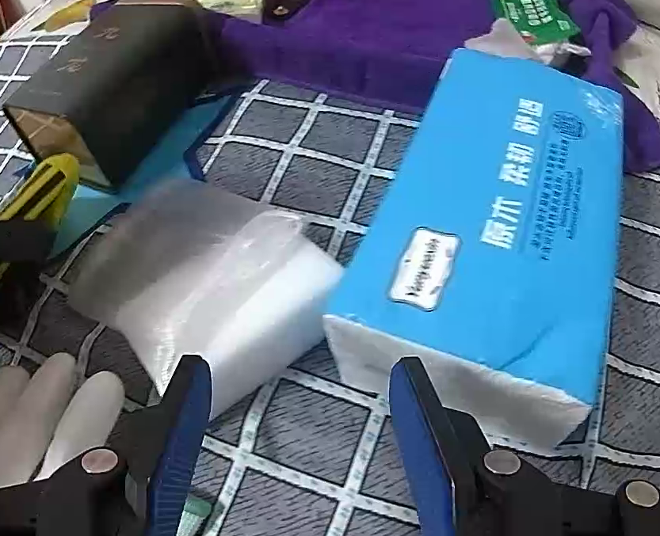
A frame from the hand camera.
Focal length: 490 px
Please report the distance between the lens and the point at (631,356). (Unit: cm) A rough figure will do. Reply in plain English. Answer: Measured from the camera, the point at (631,356) is 18 centimeters away.
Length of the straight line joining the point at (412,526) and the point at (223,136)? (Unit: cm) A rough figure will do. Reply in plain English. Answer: From the point at (412,526) to the point at (223,136) it is 23 centimeters.
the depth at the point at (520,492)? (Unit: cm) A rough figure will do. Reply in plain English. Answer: The z-distance from the camera to the point at (520,492) is 7 centimeters.
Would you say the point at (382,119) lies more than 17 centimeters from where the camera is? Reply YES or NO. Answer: YES
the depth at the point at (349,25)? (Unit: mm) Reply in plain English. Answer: The point at (349,25) has a depth from the camera of 327 millimeters.
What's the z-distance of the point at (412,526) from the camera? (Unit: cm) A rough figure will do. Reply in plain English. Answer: In this image, the depth of the point at (412,526) is roughly 16 centimeters.
